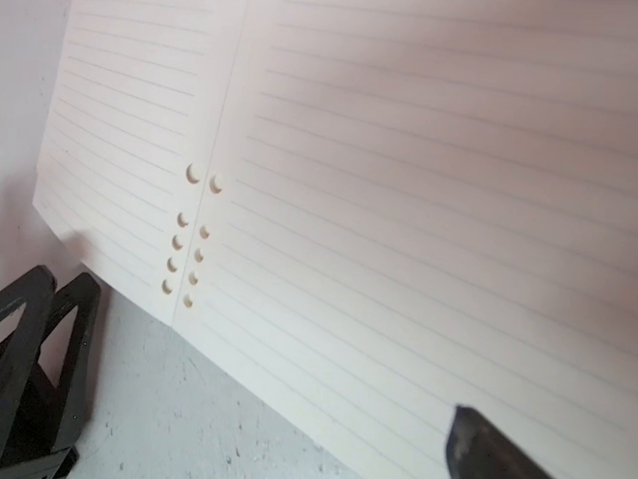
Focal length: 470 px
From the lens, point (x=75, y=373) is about 23.7 centimeters away.
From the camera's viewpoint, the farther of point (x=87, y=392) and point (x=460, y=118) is point (x=87, y=392).
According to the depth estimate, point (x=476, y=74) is 14.6 centimeters from the camera.
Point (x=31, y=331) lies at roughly 20.8 centimeters from the camera.
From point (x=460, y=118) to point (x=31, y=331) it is 20.0 centimeters.
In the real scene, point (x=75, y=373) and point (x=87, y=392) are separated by 2.3 centimeters, point to point.
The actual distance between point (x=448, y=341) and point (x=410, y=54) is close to 8.3 centimeters.
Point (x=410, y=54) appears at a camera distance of 15.4 centimeters.
